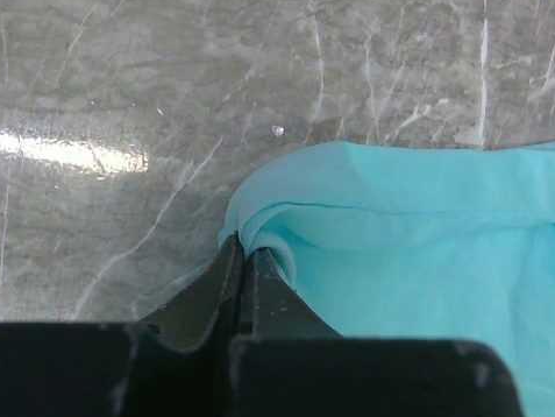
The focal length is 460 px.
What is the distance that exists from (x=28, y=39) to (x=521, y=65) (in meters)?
0.318

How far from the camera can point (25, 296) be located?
23.0 cm

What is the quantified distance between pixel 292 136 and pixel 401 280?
11.4cm

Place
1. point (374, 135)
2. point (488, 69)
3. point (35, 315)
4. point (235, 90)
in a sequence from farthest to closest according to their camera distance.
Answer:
1. point (488, 69)
2. point (374, 135)
3. point (235, 90)
4. point (35, 315)

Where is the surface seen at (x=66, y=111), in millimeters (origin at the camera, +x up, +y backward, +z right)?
(51, -233, -110)

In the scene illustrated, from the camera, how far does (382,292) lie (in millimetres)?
285

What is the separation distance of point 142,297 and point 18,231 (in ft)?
0.237

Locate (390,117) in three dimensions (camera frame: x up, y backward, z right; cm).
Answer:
(5.9, -29.2, 7.2)

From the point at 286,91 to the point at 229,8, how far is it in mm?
57

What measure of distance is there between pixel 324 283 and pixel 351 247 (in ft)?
0.088

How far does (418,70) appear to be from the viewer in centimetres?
29.8

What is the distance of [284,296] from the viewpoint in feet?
0.314

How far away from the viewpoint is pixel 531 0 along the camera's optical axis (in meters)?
0.325

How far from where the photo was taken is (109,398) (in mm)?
33

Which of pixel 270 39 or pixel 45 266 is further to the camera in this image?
pixel 270 39

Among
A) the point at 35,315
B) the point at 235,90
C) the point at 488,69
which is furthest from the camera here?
the point at 488,69

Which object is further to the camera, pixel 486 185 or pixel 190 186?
pixel 486 185

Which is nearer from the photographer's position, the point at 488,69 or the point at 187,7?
the point at 187,7

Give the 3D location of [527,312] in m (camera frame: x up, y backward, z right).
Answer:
(-0.073, -0.322, 0.175)

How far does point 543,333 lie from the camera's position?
1.071 ft

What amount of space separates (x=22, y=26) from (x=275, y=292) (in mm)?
213

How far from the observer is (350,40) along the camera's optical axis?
0.282 meters

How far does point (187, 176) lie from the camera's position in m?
0.254
